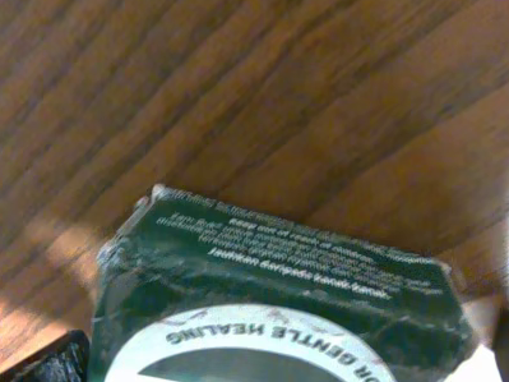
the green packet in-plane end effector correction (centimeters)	right 0.0, up 2.5
